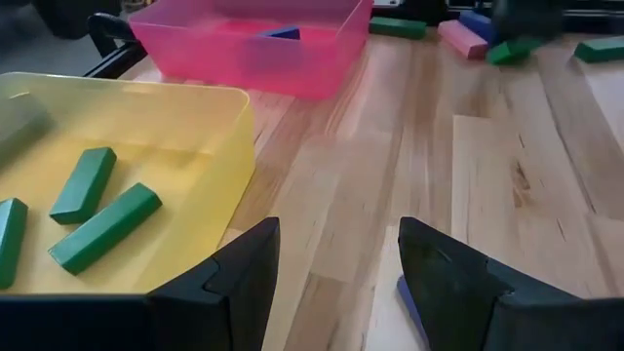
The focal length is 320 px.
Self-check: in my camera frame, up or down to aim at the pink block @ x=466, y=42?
Up
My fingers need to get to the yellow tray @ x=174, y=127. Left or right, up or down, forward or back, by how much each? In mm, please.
Left: 137 millimeters, up: 2 millimeters, forward: 185 millimeters
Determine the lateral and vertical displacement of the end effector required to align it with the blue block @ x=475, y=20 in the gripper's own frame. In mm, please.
Right: 190 millimeters, up: 107 millimeters
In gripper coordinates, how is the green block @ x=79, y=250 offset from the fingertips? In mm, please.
Left: 170 millimeters, down: 63 millimeters, forward: 86 millimeters
